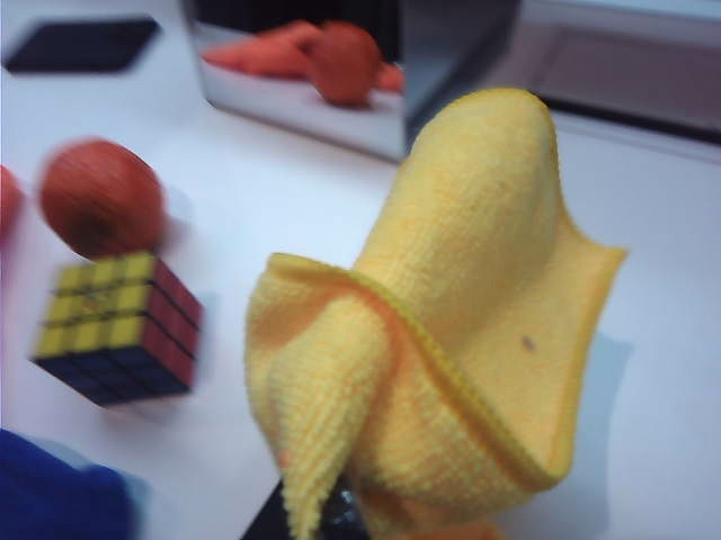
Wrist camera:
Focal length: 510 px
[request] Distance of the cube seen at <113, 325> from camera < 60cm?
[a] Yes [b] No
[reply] a
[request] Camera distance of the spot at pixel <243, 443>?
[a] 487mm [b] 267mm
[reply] b
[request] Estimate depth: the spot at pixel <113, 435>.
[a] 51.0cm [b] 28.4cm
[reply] b
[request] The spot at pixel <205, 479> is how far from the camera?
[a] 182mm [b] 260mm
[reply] b
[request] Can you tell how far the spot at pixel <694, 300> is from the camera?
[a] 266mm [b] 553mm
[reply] a
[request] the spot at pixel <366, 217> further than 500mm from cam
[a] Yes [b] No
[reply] b
